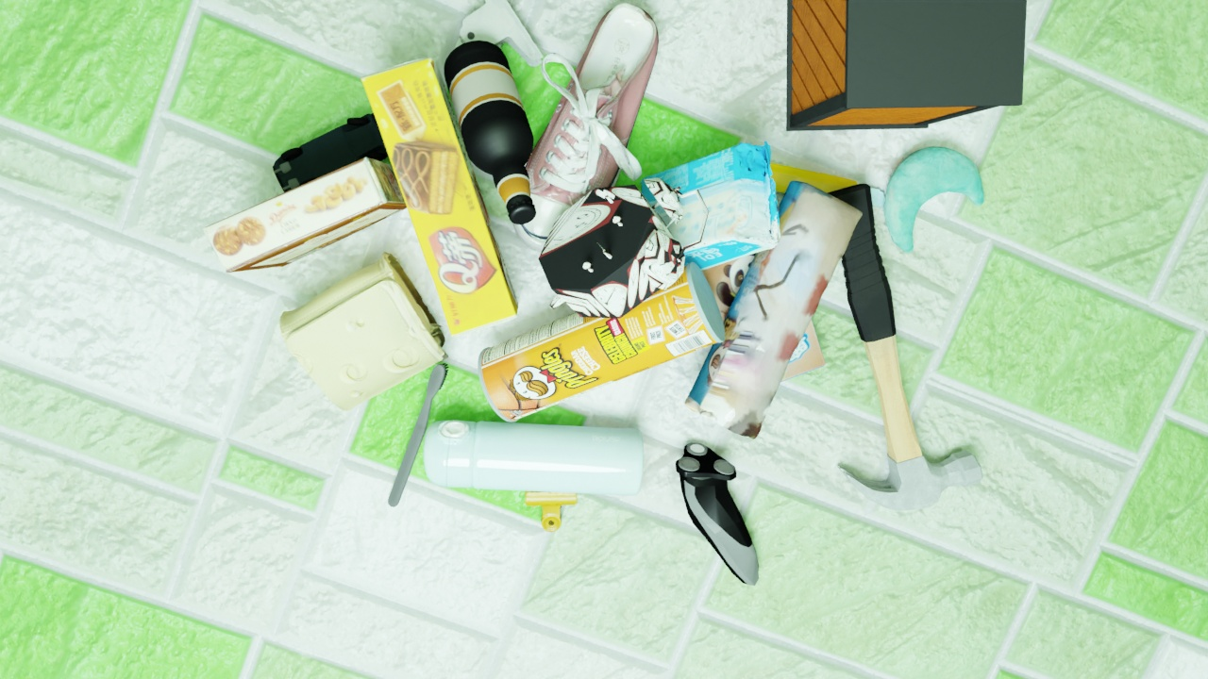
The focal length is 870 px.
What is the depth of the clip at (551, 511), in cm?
86.9
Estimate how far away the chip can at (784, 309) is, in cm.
78.7
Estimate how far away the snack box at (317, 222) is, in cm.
75.3
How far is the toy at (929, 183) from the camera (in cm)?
84.1
